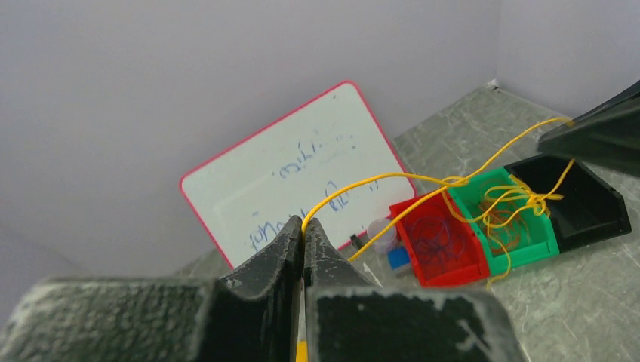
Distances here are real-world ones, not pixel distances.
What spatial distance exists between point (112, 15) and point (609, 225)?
89.0 cm

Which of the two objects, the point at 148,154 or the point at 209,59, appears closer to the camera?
the point at 209,59

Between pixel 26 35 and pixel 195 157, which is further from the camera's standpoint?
pixel 195 157

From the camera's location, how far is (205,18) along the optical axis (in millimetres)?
570

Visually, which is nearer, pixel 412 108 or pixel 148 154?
pixel 148 154

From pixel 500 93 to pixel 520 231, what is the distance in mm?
471

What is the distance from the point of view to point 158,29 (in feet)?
1.80

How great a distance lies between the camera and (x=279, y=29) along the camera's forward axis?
0.63 metres

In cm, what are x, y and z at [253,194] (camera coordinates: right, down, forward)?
(-13.3, 2.3, 66.5)

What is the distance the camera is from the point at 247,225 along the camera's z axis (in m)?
0.67

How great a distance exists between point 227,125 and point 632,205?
801mm

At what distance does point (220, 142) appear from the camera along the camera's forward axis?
70.7cm

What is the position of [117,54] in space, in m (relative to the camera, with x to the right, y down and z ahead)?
(-0.340, -0.216, 0.542)

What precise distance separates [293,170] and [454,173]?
386mm

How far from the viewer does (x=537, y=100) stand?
88.4 cm

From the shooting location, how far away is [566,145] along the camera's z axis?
0.27 metres

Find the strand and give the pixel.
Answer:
(394,175)

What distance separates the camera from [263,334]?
0.05 meters
